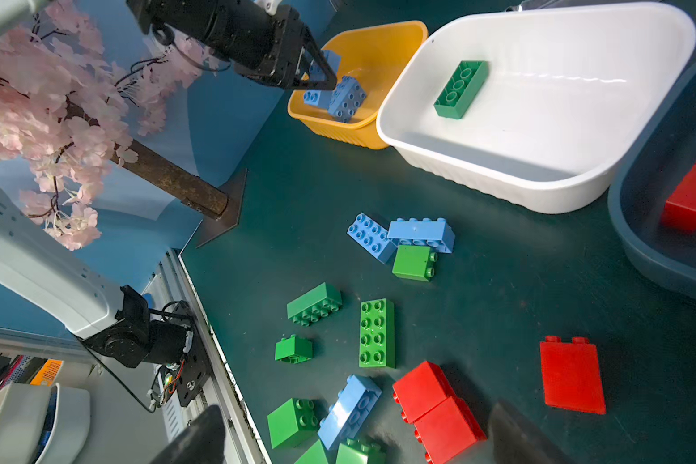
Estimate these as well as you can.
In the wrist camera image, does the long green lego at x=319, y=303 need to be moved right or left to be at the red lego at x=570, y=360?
Right
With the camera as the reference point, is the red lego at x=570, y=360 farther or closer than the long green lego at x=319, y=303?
Closer
